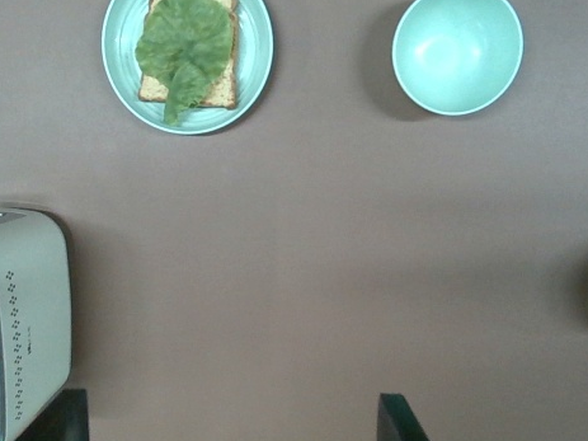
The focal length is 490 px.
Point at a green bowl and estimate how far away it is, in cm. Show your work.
Location: (459, 37)
Endpoints: (393, 48), (522, 48)
Apparent size = 522 - 393 = 129 px
Real size ≈ 13.5 cm
Depth = focal length * real size / apparent size = 490 * 13.5 / 129 = 51.3 cm
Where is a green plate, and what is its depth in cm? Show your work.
Location: (126, 13)
Endpoints: (102, 43), (272, 43)
Apparent size = 272 - 102 = 170 px
Real size ≈ 19.9 cm
Depth = focal length * real size / apparent size = 490 * 19.9 / 170 = 57.4 cm
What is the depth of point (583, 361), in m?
0.626
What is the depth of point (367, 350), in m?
0.642
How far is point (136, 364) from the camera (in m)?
0.669
